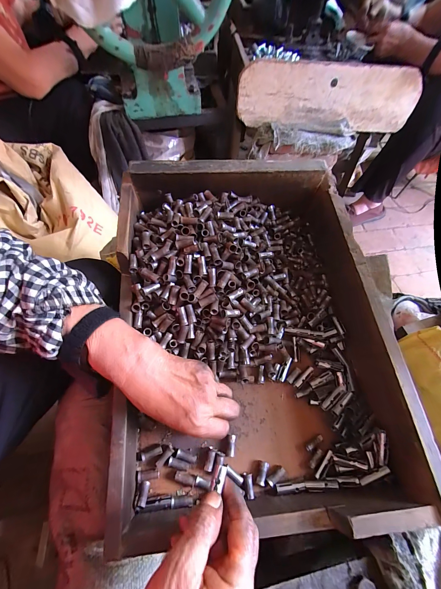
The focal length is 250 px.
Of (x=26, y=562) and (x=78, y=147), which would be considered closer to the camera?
(x=26, y=562)

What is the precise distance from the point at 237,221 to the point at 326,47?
3.357 feet

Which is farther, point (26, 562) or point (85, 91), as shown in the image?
point (85, 91)

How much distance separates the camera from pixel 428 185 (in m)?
1.173

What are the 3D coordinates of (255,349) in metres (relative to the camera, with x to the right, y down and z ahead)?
(0.049, 0.078, 0.350)

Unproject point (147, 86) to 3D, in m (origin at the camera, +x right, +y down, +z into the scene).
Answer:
(-0.183, -0.521, 0.625)

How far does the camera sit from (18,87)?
25.24 inches

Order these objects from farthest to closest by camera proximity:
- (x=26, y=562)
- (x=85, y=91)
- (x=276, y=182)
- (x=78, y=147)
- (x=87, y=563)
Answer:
(x=78, y=147) → (x=85, y=91) → (x=26, y=562) → (x=276, y=182) → (x=87, y=563)

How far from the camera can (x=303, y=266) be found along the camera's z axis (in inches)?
16.54

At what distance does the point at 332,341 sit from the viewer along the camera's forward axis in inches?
14.43

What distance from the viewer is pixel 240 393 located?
34.6cm

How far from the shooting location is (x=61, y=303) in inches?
10.53

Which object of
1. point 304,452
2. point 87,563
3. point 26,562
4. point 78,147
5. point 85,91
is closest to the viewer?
point 87,563

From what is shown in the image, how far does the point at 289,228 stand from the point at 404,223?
37.69 inches

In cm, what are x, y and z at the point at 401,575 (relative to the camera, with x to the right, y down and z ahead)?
(17.2, 26.7, 23.6)

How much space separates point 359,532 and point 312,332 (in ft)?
0.685

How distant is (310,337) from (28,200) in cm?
68.5

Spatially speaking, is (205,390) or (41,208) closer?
(205,390)

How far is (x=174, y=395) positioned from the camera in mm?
259

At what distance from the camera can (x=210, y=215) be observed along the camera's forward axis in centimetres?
36.8

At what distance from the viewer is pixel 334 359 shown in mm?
363

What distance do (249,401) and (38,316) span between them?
27.3cm

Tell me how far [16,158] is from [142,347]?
68.4 cm
